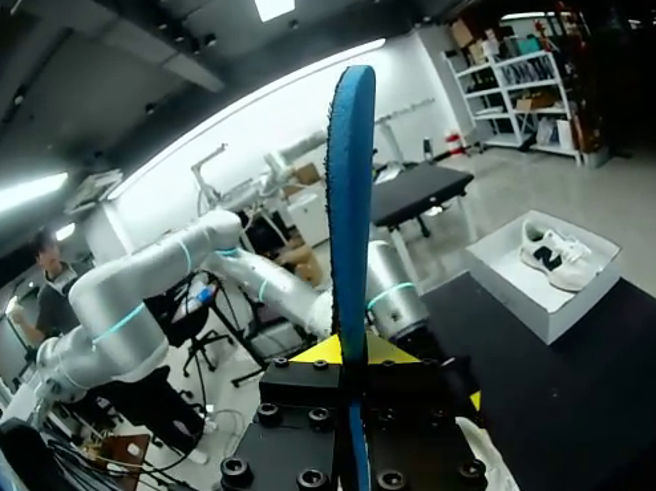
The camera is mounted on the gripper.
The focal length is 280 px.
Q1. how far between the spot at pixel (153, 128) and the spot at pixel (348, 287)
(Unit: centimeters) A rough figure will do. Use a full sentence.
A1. Taking depth into account, the spot at pixel (153, 128) and the spot at pixel (348, 287) are 580 centimeters apart.

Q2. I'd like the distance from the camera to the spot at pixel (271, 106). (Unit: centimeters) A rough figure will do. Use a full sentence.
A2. The distance from the camera to the spot at pixel (271, 106) is 433 centimeters.

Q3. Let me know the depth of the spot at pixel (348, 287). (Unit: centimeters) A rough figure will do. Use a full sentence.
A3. From the lens, the spot at pixel (348, 287) is about 8 centimeters away.

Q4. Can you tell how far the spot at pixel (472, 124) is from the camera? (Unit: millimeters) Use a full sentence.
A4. The distance between the lens and the spot at pixel (472, 124) is 4283 millimeters.

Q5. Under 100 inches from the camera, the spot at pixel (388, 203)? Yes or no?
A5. yes

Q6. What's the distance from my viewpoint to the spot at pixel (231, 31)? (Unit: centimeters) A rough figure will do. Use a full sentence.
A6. The spot at pixel (231, 31) lies at roughly 295 centimeters from the camera.

